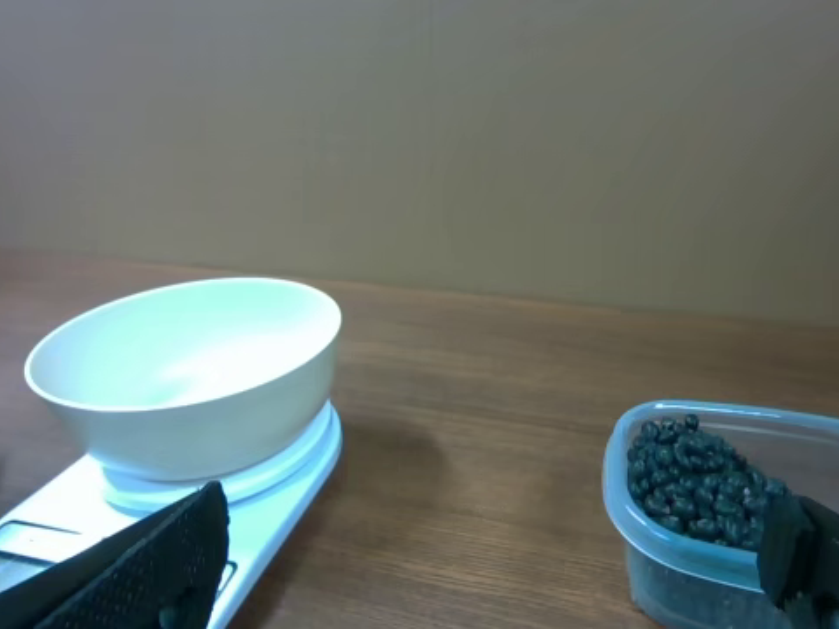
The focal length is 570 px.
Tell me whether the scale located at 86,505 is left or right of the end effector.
Left.
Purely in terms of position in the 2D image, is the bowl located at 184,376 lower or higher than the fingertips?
Higher.
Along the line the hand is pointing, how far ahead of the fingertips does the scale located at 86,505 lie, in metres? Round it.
Around 0.17 metres.
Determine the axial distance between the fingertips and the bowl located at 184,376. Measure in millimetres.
Around 265 millimetres.
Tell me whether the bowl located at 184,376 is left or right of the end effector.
Left.
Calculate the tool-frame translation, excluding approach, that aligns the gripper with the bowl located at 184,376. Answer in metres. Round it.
Left: 0.22 metres, down: 0.13 metres.
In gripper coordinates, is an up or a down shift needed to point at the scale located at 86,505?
Down.
